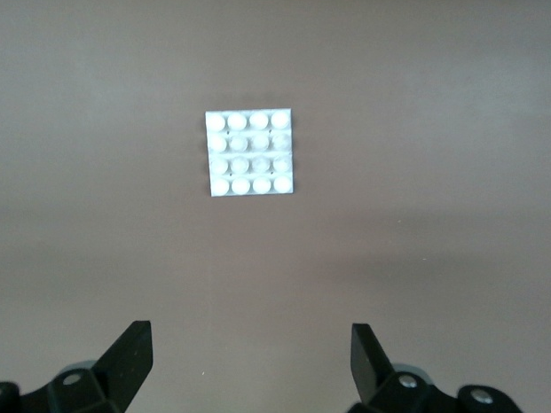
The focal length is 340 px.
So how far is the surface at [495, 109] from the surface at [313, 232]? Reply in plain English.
roughly 339 mm
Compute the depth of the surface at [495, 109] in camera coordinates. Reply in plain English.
The depth is 523 mm.
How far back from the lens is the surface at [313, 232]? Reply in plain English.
It's 556 mm away.
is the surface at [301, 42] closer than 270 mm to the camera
No
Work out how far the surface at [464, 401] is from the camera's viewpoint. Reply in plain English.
Roughly 94 mm.
